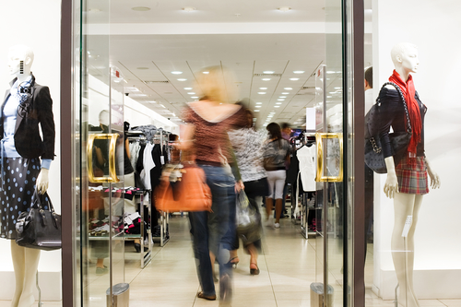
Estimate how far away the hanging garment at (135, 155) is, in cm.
462.1
